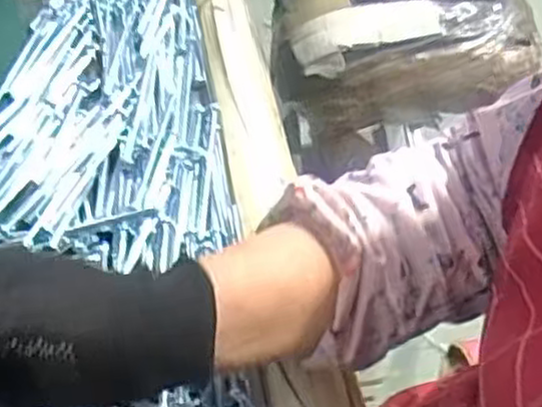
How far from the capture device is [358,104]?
85.0cm

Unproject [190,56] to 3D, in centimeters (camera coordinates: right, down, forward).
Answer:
(-6.1, -11.0, 56.9)

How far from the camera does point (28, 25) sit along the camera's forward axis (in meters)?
0.59

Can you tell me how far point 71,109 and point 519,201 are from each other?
1.048ft

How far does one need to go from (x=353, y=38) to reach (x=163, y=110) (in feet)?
1.16

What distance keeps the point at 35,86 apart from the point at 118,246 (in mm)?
149

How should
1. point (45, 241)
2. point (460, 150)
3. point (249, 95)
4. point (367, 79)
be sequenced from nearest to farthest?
point (460, 150) → point (45, 241) → point (249, 95) → point (367, 79)

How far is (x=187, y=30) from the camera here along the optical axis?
22.98 inches

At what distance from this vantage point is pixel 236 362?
13.93 inches

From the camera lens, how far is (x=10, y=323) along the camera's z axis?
11.73 inches

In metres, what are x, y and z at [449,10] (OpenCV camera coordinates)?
(0.191, -0.209, 0.842)

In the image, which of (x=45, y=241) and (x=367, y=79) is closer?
(x=45, y=241)

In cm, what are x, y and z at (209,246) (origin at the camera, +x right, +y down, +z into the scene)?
(-3.9, 2.6, 47.0)

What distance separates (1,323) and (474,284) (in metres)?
0.24

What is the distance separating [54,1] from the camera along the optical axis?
0.61 metres

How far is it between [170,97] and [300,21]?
1.226ft

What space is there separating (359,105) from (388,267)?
1.662ft

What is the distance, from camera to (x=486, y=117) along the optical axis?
393 mm

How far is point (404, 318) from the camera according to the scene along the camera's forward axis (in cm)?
38.6

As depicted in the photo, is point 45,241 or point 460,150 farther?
point 45,241

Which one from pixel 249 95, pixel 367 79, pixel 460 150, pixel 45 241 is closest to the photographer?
pixel 460 150

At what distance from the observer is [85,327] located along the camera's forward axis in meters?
0.31

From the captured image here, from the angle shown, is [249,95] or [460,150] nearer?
[460,150]
